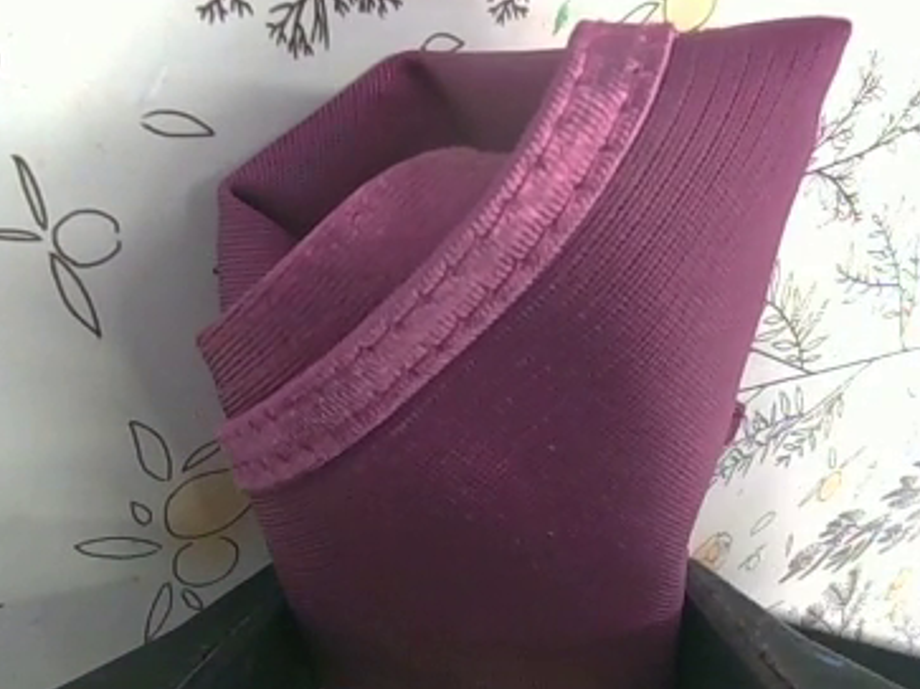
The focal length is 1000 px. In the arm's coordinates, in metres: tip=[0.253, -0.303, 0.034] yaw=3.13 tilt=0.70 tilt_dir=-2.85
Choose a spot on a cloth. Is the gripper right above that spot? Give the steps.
Cloth: pixel (498, 264)
Going straight down, the gripper lands at: (488, 577)
Error right in the image ≈ -0.013 m
Error up in the image ≈ 0.064 m
Image right, in the arm's axes = (cos(yaw), sin(yaw)) = (cos(3.13), sin(3.13)) = (-1.000, 0.012)
Image up, in the arm's axes = (-sin(yaw), cos(yaw)) = (-0.012, -1.000)
Move = error right · image right + error up · image up = -0.013 · (-1.000, 0.012) + 0.064 · (-0.012, -1.000) = (0.012, -0.064) m
Goal = tip + move = (0.253, -0.303) + (0.012, -0.064) = (0.265, -0.367) m
Length of the move = √(0.012² + (-0.064)²) = 0.065 m
Lined up (within 0.02 m)? 0.065 ≥ 0.02, so no
